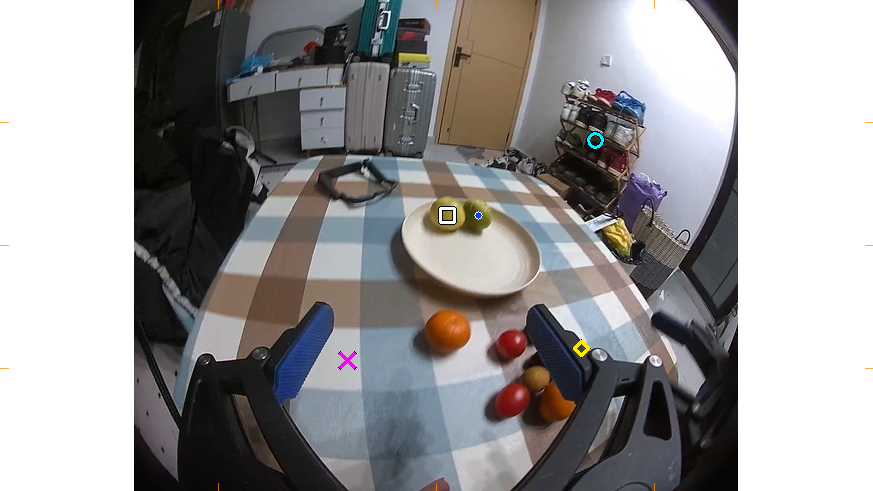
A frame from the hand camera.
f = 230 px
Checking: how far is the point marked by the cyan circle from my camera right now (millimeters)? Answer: 1358 mm
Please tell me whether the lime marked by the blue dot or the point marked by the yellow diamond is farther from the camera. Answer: the lime marked by the blue dot
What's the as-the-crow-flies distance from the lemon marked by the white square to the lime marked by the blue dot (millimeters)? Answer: 50 mm
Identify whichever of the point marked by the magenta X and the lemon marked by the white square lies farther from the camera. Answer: the lemon marked by the white square
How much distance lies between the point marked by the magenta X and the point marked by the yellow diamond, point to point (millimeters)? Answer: 191 mm
